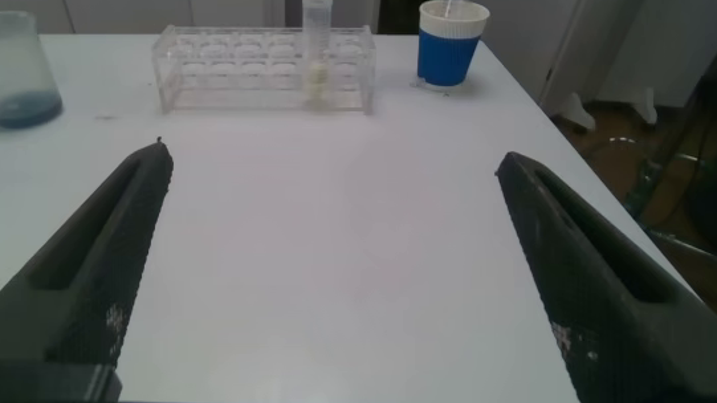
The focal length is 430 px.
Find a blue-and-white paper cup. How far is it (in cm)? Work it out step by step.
Pixel: (451, 35)
Edges: (418, 42), (475, 45)
Span in the image = sqrt((475 - 418)**2 + (45 - 42)**2) = 57 px
Physical span ~ 6.4 cm
Distance = focal length * physical span / span in the image = 430 * 6.4 / 57 = 48.3 cm
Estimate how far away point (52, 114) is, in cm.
47.5
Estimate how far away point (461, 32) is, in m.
0.475
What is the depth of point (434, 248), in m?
0.327
